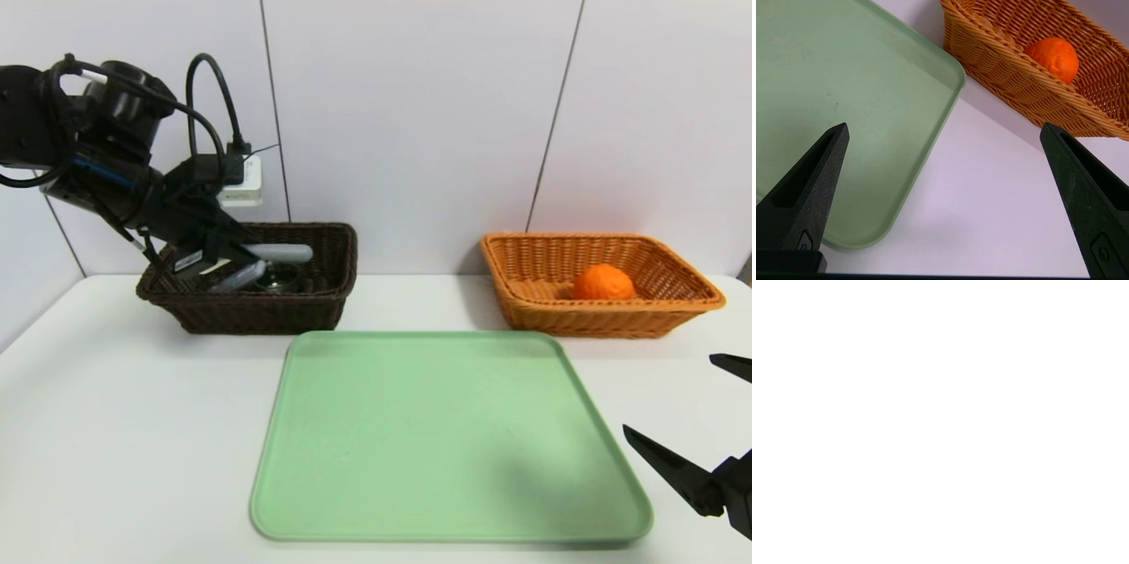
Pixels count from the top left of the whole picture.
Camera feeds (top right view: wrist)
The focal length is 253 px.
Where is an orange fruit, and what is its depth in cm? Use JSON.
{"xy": [1054, 58], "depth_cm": 31.0}
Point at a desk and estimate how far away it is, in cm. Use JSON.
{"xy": [982, 202], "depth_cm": 27.9}
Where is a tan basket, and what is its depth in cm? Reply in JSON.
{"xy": [1013, 89], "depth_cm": 33.1}
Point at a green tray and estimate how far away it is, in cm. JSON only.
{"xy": [787, 77], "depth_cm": 25.5}
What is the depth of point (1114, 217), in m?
0.070
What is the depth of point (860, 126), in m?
0.261
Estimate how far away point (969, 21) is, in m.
0.262
